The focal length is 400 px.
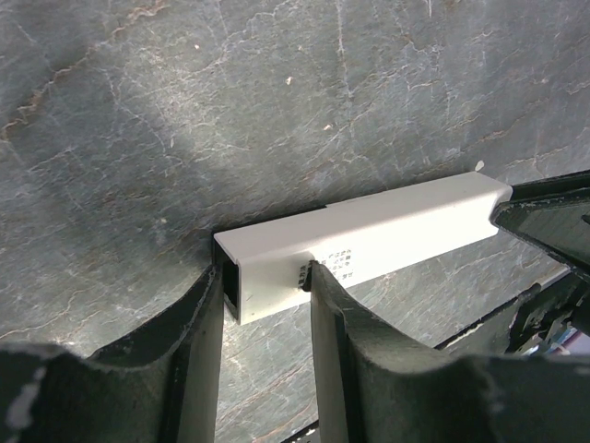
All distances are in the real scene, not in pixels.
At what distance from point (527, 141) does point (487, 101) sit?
58mm

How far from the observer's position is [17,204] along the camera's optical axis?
10.6cm

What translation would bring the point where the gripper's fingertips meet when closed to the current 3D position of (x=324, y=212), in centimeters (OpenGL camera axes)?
(2.2, 2.3, -1.3)

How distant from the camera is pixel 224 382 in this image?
0.630 ft

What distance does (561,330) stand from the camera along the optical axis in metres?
0.416

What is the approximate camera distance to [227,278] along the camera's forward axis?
0.140 meters

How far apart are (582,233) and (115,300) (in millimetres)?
200

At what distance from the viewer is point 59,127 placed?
10.3 cm

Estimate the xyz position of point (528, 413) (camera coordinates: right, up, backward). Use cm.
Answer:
(1.9, -1.5, -3.2)

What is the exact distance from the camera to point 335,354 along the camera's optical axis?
8.8 cm

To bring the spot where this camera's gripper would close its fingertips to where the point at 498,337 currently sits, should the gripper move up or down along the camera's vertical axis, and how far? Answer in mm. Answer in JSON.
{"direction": "down", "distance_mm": 85}

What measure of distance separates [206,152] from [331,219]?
56 millimetres

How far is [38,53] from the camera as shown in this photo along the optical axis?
0.093 meters

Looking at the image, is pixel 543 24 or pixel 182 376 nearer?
pixel 182 376

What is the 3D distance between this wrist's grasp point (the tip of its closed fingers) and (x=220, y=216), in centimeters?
2.8

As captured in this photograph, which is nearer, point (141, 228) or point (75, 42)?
point (75, 42)

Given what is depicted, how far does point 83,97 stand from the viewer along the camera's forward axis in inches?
4.07

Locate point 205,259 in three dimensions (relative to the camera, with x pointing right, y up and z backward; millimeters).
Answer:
(-35, -15, -151)

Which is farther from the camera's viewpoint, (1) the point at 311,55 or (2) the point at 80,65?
(1) the point at 311,55

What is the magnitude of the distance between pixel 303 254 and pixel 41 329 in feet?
0.303

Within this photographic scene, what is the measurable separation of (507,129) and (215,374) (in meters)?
0.199

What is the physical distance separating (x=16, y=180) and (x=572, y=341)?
1.733 feet

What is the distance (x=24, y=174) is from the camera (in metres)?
0.104

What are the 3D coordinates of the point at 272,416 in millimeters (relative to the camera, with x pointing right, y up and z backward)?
(-13, -114, -230)

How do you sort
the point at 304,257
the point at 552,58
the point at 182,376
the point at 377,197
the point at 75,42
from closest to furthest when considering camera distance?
the point at 182,376, the point at 75,42, the point at 304,257, the point at 377,197, the point at 552,58

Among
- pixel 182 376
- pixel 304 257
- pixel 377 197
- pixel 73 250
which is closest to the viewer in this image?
pixel 182 376

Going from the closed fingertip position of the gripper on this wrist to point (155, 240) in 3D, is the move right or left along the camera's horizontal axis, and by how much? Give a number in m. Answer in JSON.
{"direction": "left", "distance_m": 0.038}
